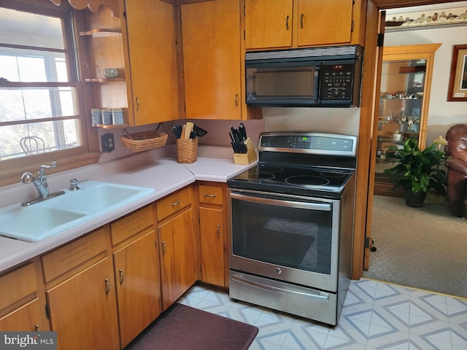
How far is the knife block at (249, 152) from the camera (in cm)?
270.1
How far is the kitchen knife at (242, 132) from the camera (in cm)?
270.7
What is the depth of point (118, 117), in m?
2.211
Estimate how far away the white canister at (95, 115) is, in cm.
224.6
